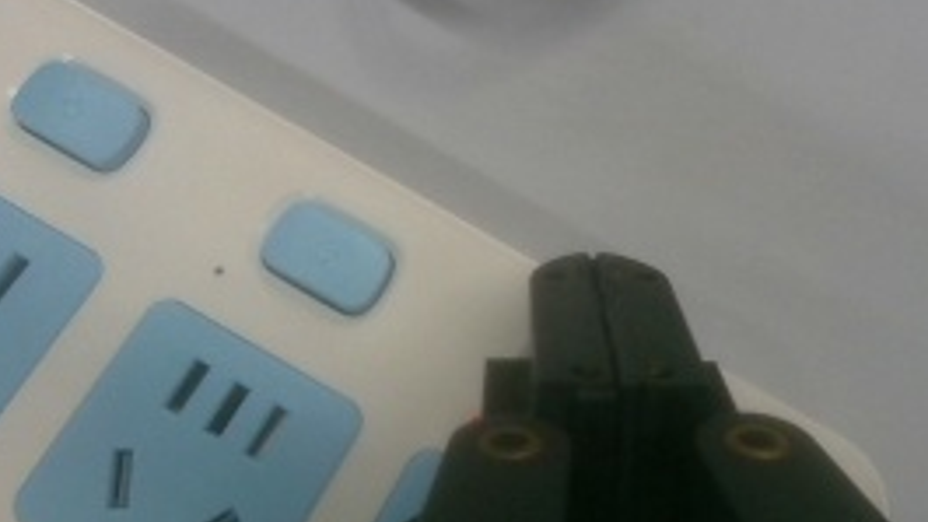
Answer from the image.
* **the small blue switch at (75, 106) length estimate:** 19 millimeters
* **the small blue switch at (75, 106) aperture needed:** 12 millimeters
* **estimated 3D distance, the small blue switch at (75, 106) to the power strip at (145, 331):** 35 millimeters
